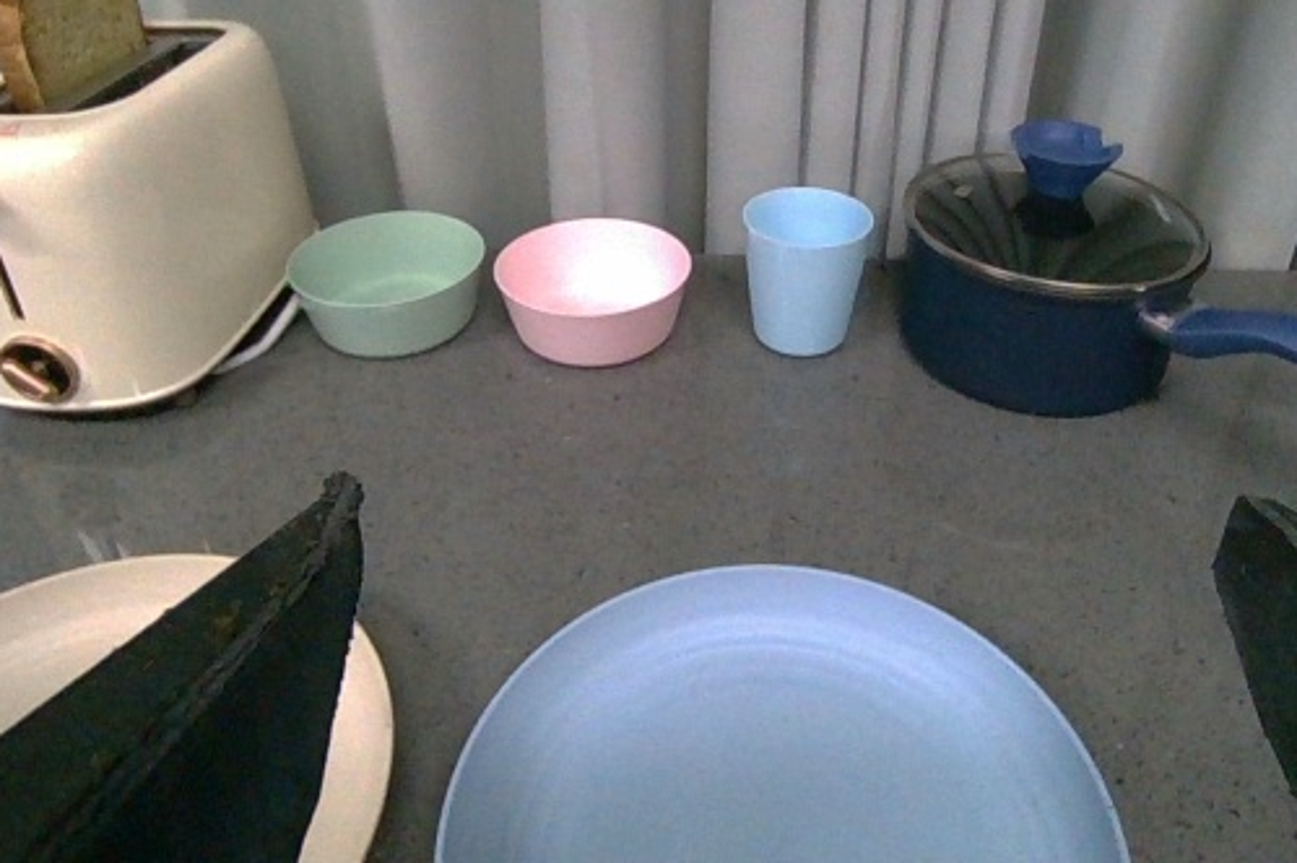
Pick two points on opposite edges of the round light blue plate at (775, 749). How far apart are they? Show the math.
Physical size ≈ 21.1 cm
Opposite edges: (471, 734), (1077, 734)
Size in the image = 1077 - 471 = 606 px
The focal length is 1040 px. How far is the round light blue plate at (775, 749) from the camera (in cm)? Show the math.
Distance from the camera = focal length · physical size / size in the image = 1040 · 21.1 / 606 = 36.2 cm
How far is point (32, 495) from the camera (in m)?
0.502
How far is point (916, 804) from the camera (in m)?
0.363
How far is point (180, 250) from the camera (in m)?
0.536
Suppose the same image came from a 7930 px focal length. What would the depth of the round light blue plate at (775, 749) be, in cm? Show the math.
Distance from the camera = focal length · physical size / size in the image = 7930 · 21.1 / 606 = 276.1 cm
